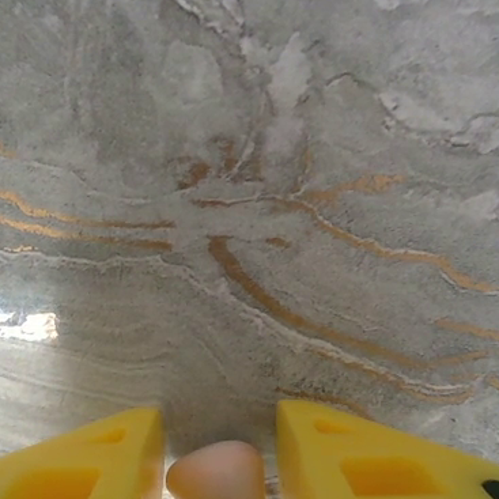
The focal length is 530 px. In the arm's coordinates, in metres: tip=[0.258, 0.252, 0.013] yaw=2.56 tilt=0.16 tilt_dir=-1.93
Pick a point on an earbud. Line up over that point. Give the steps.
Earbud: pixel (216, 479)
Where the gripper would land: (219, 428)
Offset right in the picture: about 0.000 m
Offset up in the picture: about -0.005 m
Picture right, in the arm's axes = (cos(yaw), sin(yaw)) = (cos(2.56), sin(2.56)) = (-0.836, 0.549)
Picture up, in the arm's axes = (-sin(yaw), cos(yaw)) = (-0.549, -0.836)
Move = offset right * picture right + offset up * picture up = 0.000 * (-0.836, 0.549) + (-0.005) * (-0.549, -0.836) = (0.003, 0.004) m
Goal = tip + move = (0.258, 0.252) + (0.003, 0.004) = (0.261, 0.256) m
Length of the move = sqrt(0.003^2 + 0.004^2) = 0.005 m
Lined up before the move (within 0.02 m)? 0.005 < 0.02, so yes
